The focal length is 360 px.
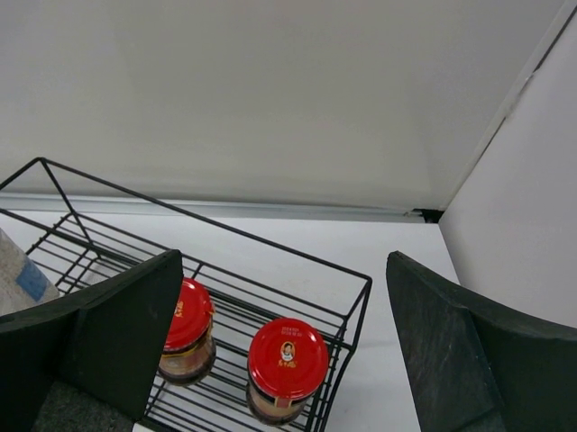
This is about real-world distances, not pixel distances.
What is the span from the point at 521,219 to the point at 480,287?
160mm

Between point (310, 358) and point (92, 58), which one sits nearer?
point (310, 358)

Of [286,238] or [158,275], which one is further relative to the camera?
[286,238]

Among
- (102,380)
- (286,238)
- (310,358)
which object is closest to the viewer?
(102,380)

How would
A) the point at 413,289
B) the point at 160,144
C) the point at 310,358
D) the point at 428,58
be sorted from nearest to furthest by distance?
the point at 413,289, the point at 310,358, the point at 428,58, the point at 160,144

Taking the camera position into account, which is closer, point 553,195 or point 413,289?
point 413,289

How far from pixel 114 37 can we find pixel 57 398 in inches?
20.22

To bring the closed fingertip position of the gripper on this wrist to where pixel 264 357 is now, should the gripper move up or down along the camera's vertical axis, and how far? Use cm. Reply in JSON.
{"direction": "down", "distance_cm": 9.8}

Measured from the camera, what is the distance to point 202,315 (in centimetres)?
30.2

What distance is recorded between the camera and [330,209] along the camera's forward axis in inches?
30.33

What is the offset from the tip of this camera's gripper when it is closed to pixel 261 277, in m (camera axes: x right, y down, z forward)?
(-0.058, 0.096, 0.487)

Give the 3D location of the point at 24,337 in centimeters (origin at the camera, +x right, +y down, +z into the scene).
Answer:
(-5.1, 2.3, 6.6)

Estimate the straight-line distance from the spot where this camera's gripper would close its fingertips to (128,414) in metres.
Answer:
0.07

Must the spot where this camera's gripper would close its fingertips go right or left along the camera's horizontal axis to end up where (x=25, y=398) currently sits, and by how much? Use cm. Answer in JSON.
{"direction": "left", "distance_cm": 4.6}

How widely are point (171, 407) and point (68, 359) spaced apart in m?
0.49

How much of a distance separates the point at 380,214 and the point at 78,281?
59.4 centimetres

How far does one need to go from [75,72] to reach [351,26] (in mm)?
394

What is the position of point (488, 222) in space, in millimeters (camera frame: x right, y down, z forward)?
(342, 16, 627)

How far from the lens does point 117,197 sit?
2.341 ft

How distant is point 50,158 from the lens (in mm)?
635

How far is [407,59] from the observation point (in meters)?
0.50

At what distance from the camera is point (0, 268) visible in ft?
1.08

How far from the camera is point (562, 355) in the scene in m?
0.05

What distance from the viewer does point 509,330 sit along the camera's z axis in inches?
2.60

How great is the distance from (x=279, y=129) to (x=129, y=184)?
330mm

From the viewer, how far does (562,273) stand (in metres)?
0.47

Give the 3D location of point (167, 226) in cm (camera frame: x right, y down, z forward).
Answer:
(-24.9, 2.5, 68.1)
